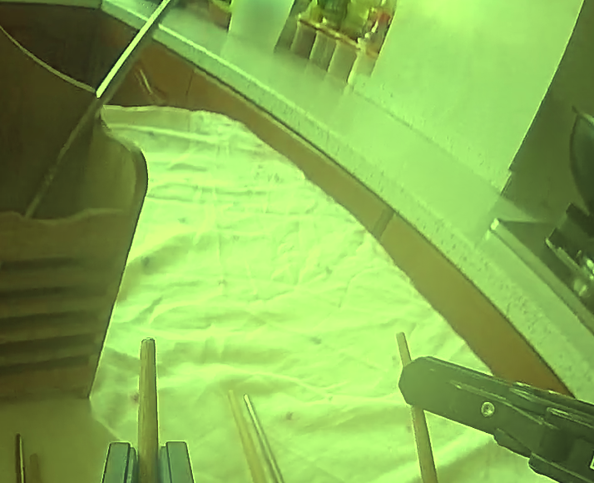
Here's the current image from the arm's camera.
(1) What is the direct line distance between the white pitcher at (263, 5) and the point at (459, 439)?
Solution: 0.924 m
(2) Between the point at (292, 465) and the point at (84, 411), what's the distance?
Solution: 0.119 m
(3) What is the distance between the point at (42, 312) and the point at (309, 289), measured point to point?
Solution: 0.256 m
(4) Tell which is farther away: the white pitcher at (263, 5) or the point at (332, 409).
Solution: the white pitcher at (263, 5)
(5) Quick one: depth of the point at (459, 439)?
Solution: 0.349 m
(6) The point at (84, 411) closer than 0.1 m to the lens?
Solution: nope
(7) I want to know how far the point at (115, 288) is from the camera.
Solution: 0.213 m
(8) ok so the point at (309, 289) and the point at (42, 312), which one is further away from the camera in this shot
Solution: the point at (309, 289)
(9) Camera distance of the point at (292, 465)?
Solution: 0.268 m
